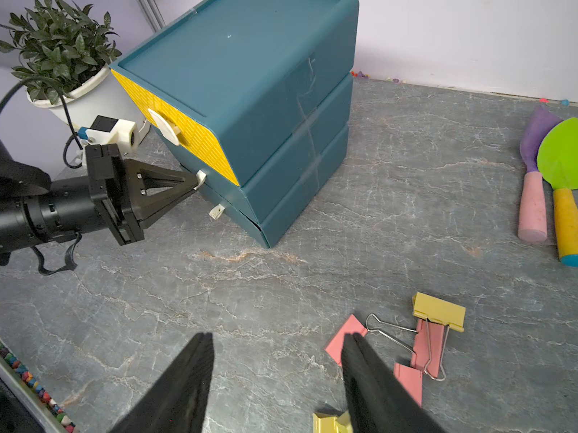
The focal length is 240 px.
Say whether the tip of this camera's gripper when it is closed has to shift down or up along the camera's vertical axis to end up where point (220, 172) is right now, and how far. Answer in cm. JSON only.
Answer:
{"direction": "up", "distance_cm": 9.0}

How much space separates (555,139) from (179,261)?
0.582 meters

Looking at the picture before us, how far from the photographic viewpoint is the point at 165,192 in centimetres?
26.8

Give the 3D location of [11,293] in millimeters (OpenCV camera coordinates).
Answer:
(-480, 124, 393)

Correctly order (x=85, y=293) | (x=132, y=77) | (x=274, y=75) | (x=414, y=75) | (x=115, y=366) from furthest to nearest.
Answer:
(x=414, y=75)
(x=85, y=293)
(x=115, y=366)
(x=132, y=77)
(x=274, y=75)

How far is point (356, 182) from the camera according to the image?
410mm

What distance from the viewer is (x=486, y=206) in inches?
14.39

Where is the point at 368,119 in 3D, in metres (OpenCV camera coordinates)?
(0.151, -0.173, 0.473)

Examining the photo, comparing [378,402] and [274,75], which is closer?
[378,402]

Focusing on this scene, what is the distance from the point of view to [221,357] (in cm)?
31.2

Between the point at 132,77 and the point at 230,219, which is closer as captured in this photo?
the point at 132,77

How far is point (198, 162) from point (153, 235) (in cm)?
21.1

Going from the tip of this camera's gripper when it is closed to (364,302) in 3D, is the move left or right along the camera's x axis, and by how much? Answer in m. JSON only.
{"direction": "right", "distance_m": 0.102}

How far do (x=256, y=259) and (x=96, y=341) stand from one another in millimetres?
256

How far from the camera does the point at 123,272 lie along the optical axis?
384 millimetres

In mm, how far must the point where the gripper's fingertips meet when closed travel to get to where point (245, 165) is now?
161

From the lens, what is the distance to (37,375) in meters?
0.327

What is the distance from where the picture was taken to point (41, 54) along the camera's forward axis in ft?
1.260

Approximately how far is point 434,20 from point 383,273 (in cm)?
41.1

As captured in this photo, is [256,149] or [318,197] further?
[318,197]

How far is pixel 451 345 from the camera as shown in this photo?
0.962 ft

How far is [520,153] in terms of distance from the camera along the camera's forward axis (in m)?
0.400

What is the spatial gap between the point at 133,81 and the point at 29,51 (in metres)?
0.350

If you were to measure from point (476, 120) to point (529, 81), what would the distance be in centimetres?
11.2

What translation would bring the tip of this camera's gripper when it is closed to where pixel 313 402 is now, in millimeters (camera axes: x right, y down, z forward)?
(32, 147, 186)

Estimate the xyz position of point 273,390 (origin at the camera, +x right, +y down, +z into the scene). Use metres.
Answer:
(-0.019, 0.191, 0.291)

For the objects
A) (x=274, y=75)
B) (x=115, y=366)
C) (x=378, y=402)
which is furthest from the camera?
(x=115, y=366)
